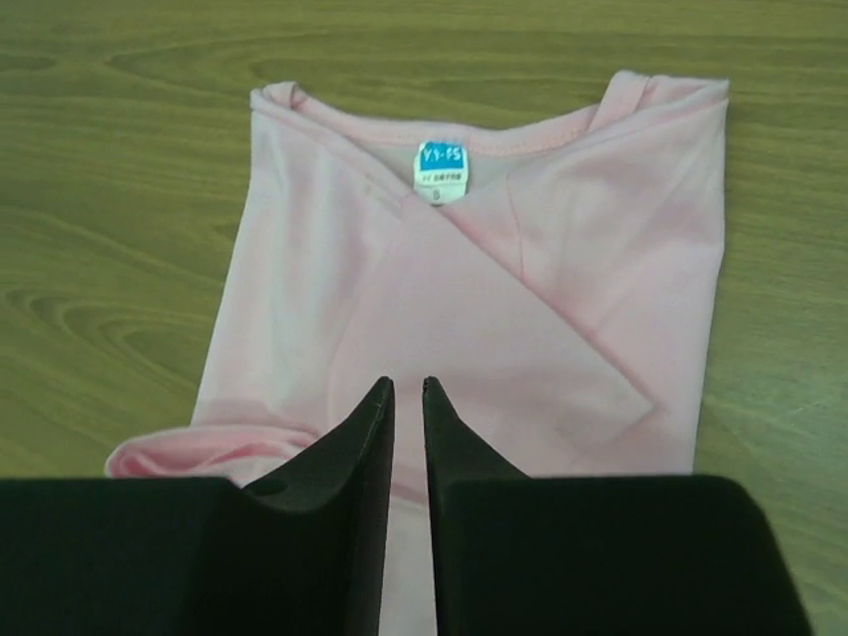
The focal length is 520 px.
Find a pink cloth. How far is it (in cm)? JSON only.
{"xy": [551, 292], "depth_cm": 21.4}
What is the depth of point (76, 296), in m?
0.33
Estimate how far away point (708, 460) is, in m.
0.19
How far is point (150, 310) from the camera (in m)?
0.30
